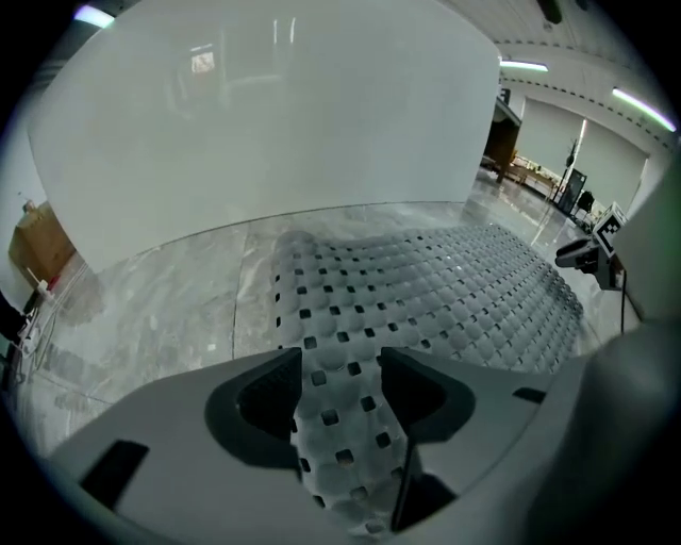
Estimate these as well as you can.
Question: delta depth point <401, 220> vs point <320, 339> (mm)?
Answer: Depth difference is 184 millimetres.

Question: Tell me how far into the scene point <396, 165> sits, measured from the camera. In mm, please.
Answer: Close to 346 millimetres.

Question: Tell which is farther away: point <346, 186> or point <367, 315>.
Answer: Farther: point <346, 186>

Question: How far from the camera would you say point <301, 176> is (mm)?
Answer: That's 307 millimetres.

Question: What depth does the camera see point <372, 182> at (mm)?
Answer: Its depth is about 359 millimetres.

